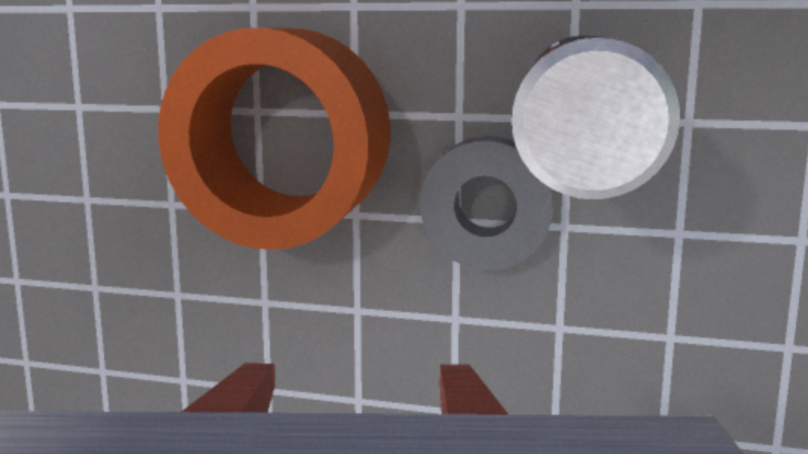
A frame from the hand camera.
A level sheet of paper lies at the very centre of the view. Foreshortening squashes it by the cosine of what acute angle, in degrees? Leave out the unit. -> 20
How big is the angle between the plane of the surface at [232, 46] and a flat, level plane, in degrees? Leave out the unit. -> 0
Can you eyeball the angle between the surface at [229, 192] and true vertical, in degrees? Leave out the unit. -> 0
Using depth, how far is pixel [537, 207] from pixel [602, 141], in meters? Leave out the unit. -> 0.128
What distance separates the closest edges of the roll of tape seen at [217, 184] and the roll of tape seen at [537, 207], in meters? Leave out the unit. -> 0.025
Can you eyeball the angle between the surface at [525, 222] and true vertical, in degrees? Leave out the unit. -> 89
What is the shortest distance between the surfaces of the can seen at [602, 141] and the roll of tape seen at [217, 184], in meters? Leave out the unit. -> 0.073
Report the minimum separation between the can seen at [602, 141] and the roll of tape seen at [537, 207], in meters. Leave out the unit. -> 0.013
